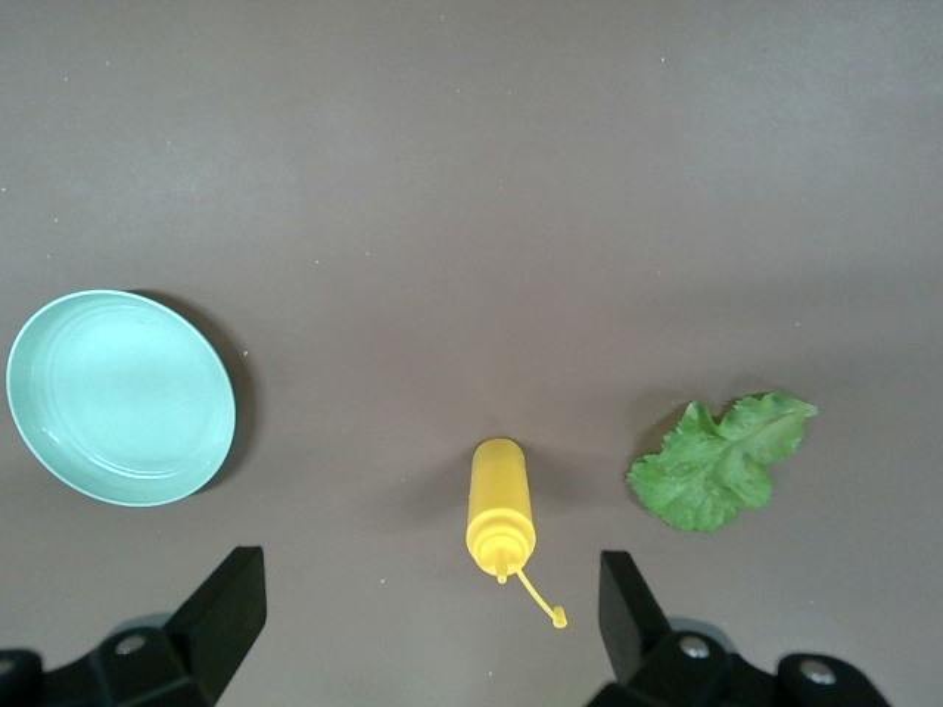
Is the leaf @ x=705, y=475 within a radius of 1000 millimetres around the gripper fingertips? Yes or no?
Yes.
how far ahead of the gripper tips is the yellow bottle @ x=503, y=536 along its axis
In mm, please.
202 millimetres.
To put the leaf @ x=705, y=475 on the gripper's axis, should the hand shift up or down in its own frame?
To aim directly at the leaf @ x=705, y=475, the end effector must shift, in its own frame, down.
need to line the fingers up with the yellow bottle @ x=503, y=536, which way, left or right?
Easy: right.
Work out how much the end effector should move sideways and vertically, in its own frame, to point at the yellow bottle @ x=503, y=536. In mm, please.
The gripper should go 31 millimetres right and 83 millimetres down.
